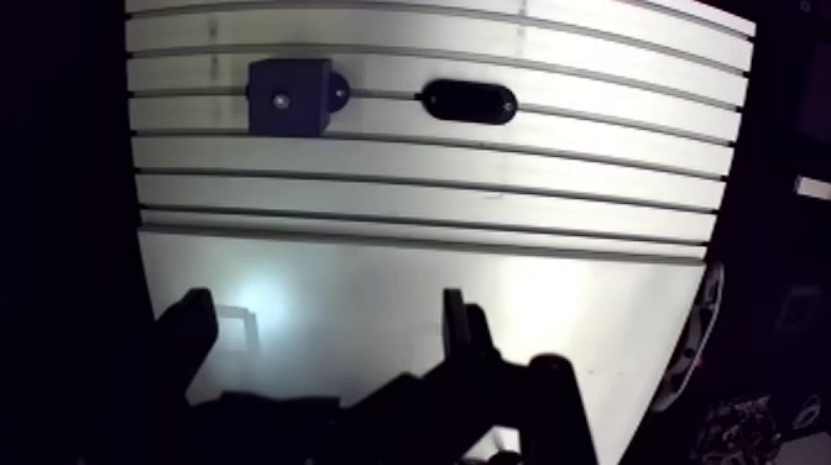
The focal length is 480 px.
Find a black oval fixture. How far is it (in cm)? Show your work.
Position in the image: (460, 100)
Edge pixels: (417, 96), (515, 106)
Span in the image = √((515 - 417)² + (106 - 96)²) = 99 px
Real span ≈ 10.9 cm
Distance from the camera = focal length · real span / span in the image = 480 · 10.9 / 99 = 52.8 cm
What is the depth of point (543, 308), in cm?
61.5
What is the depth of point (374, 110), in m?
0.514
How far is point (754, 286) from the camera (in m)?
1.763
